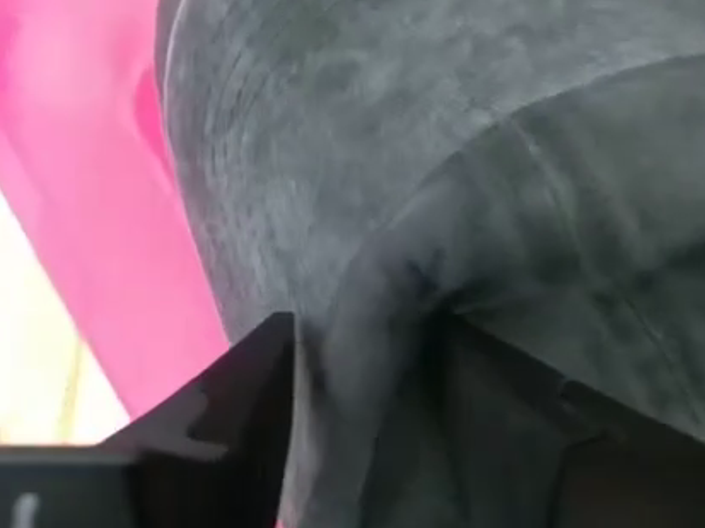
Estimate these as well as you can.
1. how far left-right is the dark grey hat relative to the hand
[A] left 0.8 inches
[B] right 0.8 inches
B
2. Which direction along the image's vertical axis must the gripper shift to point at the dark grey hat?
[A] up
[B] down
A
